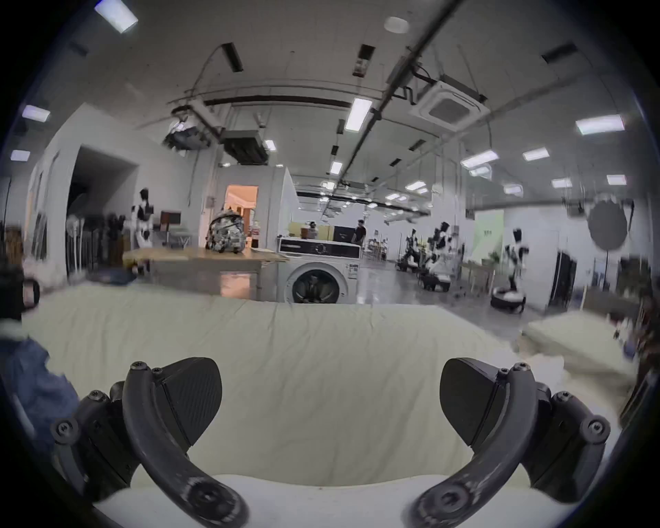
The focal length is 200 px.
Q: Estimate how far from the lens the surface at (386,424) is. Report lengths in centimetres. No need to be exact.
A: 26
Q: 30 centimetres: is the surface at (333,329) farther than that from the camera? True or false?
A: True.
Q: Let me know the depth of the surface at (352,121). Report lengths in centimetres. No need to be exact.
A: 345
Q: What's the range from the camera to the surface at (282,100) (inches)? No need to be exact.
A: 121
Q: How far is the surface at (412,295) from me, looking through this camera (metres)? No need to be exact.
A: 3.63
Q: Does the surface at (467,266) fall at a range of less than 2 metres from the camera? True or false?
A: False.
